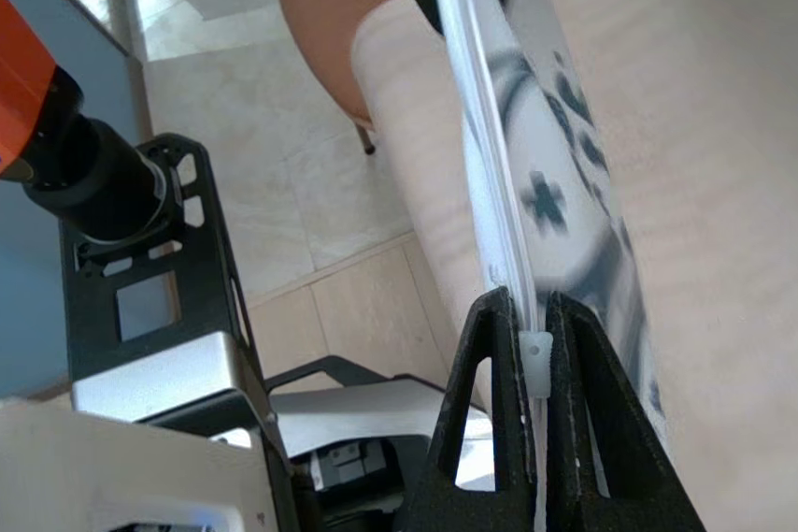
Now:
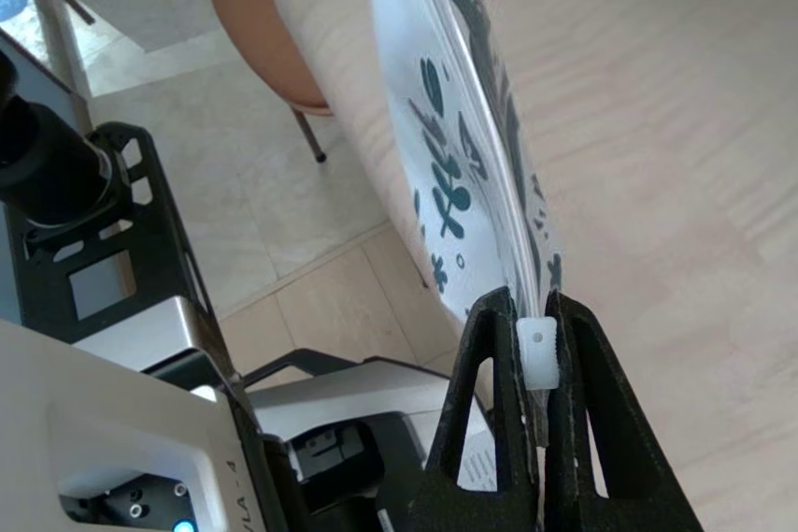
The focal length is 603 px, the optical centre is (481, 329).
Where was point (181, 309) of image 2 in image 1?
[223, 346]
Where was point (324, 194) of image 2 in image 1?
[370, 188]
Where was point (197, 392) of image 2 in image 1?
[232, 438]
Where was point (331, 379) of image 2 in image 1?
[360, 393]
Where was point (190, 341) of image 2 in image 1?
[229, 380]
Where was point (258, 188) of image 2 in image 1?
[304, 174]
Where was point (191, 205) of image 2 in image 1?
[236, 183]
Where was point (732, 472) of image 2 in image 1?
out of view
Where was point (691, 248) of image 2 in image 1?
[772, 429]
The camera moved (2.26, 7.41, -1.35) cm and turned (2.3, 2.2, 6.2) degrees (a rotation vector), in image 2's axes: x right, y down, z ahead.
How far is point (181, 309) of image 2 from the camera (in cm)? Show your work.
In image 1: (223, 346)
Lens distortion: small
With the camera's turn undone = (223, 346) rotated by (-2.3, -2.2, -6.2) degrees = (199, 400)
Parallax in y = 400 - 309 = 91 px
Pixels from centre = 400 - 329 = 71 px
Depth = (focal length * move down - pixels from centre * move ahead) / parallax = (603 * 7.41 - 71 * (-1.35)) / 91 = (4468.23 - (-95.85)) / 91 = 4564.08 / 91 = 50.2 cm
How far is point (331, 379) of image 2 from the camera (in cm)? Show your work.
In image 1: (360, 393)
Lens distortion: small
With the camera's turn undone = (360, 393) rotated by (-2.3, -2.2, -6.2) degrees = (344, 432)
Parallax in y = 432 - 379 = 53 px
Pixels from centre = 432 - 329 = 103 px
Depth = (focal length * move down - pixels from centre * move ahead) / parallax = (603 * 7.41 - 103 * (-1.35)) / 53 = (4468.23 - (-139.05)) / 53 = 4607.28 / 53 = 86.9 cm
